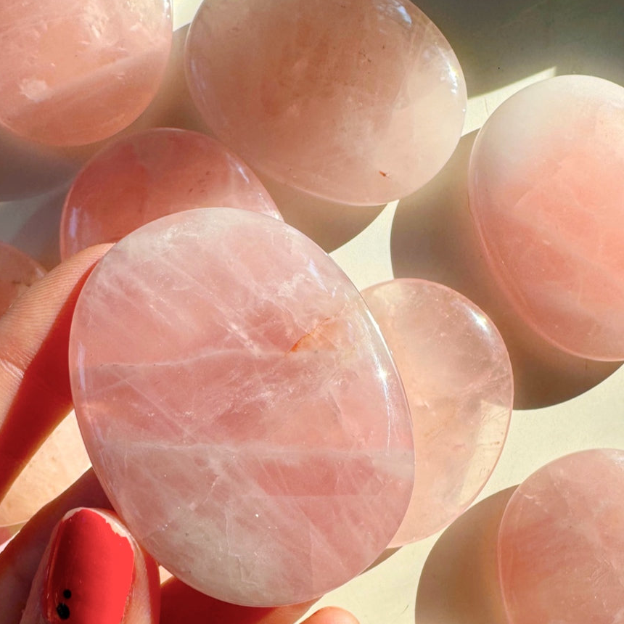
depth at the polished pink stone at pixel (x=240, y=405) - 18.6 cm
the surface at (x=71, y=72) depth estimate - 23.0 cm
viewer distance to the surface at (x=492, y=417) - 23.7 cm
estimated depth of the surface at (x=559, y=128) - 24.4 cm
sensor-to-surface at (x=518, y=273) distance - 24.4 cm
